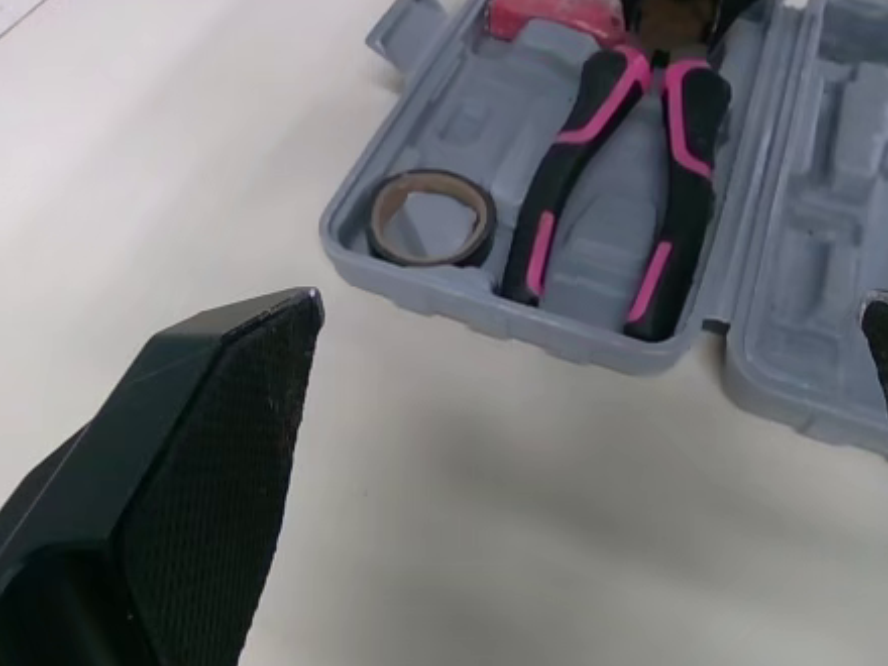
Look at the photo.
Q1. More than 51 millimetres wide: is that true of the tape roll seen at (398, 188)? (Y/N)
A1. N

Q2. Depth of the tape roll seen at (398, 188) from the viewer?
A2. roughly 265 millimetres

